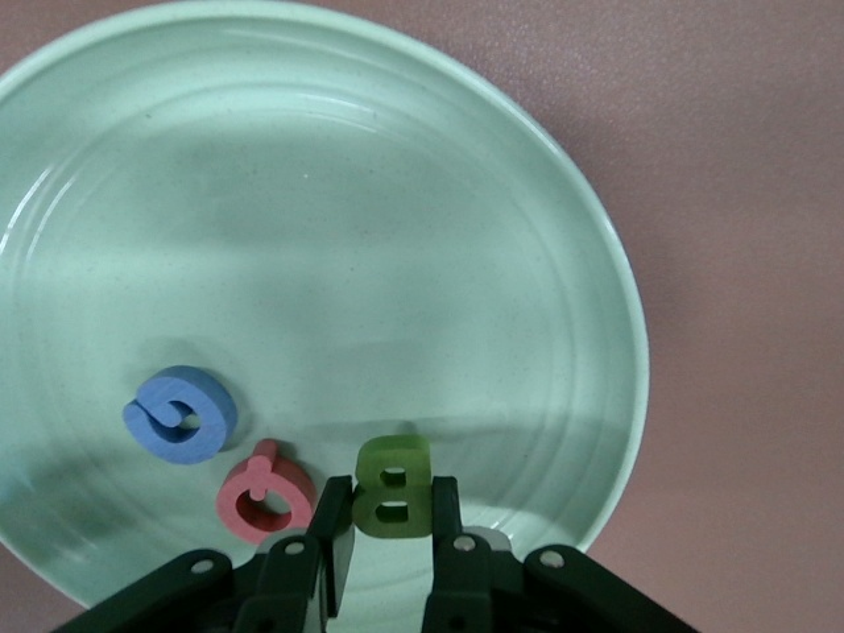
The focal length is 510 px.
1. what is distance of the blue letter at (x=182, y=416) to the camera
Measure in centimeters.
Around 15.8 centimeters.
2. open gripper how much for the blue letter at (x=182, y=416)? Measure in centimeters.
Around 3.1 centimeters.
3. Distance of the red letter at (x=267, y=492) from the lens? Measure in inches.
Around 6.9 inches.
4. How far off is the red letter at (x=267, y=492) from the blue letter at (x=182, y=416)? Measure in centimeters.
Around 4.0 centimeters.
